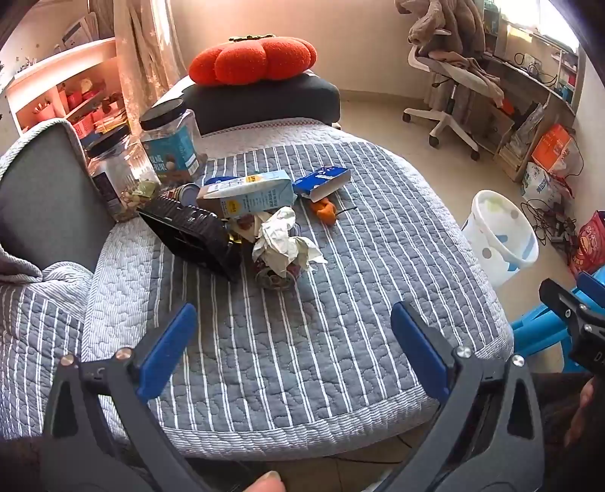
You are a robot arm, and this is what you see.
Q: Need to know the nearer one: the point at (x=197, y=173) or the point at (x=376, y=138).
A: point at (x=197, y=173)
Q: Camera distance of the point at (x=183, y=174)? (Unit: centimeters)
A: 39.9
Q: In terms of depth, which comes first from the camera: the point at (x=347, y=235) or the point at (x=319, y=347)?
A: point at (x=319, y=347)
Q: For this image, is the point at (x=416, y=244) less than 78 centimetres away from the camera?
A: Yes.
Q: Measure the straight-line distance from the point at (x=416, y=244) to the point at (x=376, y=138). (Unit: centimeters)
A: 96.2
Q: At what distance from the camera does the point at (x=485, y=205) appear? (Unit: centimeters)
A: 37.4
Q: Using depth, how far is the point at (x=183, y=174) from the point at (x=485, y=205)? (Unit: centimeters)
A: 63.2
